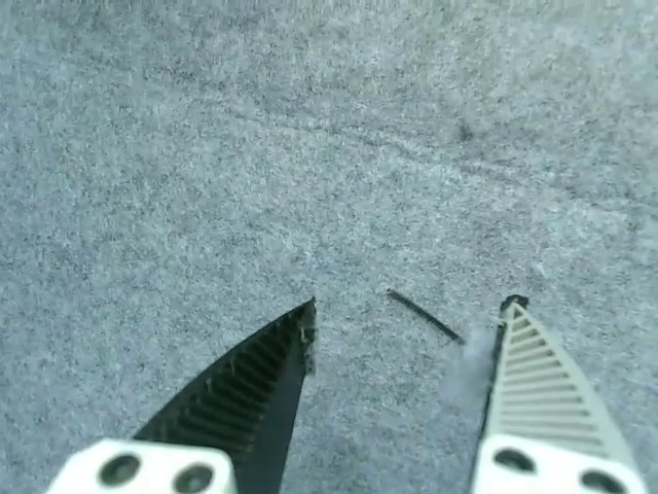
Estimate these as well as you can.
Q: Looking from the camera, how much further away is the surface at (52, 133) than the thin dark strip located at (424, 314)? Answer in a sentence.
A: It's 6 cm farther away.
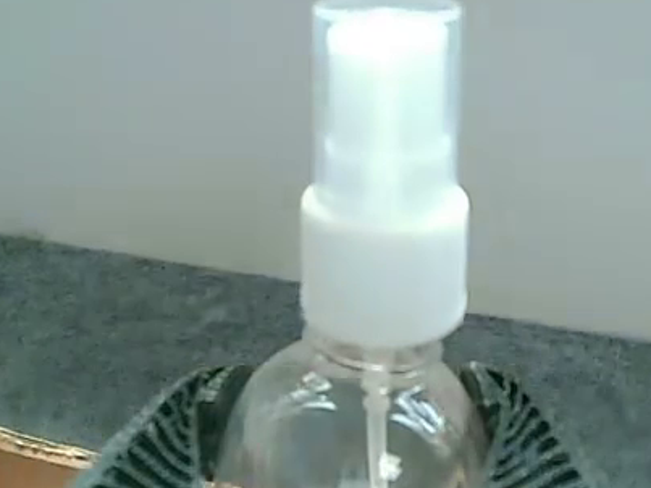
Q: Looking from the camera, how much further away is the surface at (532, 275) than the surface at (36, 451)? Answer in a sentence.
A: It's 11 cm farther away.
